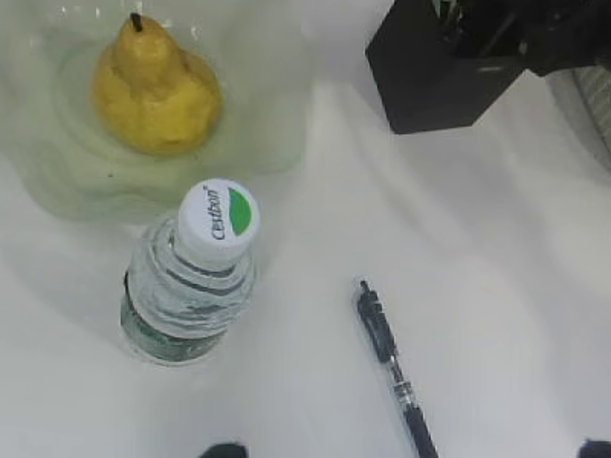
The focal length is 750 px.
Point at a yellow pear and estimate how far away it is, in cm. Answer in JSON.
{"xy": [156, 93], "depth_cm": 43.7}
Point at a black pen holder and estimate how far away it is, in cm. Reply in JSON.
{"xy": [431, 87], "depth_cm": 51.4}
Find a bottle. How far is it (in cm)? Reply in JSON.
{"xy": [190, 278], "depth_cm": 33.2}
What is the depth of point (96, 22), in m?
0.495
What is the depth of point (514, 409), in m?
0.542
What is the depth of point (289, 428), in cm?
47.4
